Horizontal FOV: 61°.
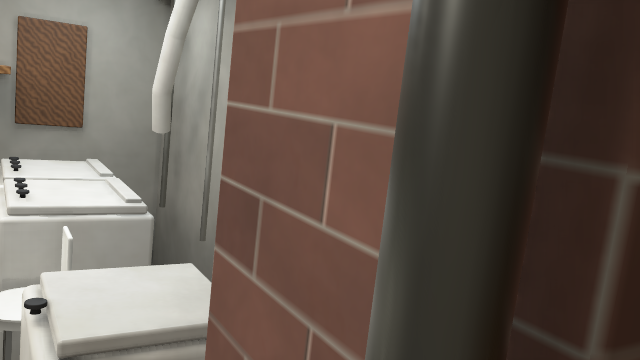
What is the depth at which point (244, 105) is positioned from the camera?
1.795 ft

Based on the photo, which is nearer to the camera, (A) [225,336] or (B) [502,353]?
(B) [502,353]

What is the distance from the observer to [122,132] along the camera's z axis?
4286 millimetres

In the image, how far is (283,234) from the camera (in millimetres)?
470

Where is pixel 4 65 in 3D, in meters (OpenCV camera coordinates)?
(-2.058, -0.747, 3.547)

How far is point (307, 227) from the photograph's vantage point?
1.430ft

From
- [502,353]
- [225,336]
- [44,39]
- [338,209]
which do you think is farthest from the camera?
[44,39]

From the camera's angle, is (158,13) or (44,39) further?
(158,13)

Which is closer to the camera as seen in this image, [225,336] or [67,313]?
[225,336]

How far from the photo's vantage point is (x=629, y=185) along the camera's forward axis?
221mm

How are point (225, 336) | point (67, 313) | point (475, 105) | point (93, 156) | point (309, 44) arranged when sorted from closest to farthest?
point (475, 105)
point (309, 44)
point (225, 336)
point (67, 313)
point (93, 156)

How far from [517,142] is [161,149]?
175.68 inches

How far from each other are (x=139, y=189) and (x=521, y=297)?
446.0 centimetres

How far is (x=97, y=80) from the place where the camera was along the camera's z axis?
13.528ft

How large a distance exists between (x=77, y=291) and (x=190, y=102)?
2340mm

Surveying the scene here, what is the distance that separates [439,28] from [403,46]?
0.141m

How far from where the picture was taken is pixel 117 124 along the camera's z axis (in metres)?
4.256

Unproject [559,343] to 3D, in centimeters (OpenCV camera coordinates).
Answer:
(10.7, 7.3, 24.4)

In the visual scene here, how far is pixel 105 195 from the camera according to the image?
281.9 cm

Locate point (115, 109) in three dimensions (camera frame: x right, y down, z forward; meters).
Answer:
(-1.590, -0.548, 4.228)

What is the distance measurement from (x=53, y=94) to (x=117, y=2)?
83.7 centimetres

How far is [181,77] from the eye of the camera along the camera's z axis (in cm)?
402.1

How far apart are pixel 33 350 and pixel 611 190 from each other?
1542 millimetres
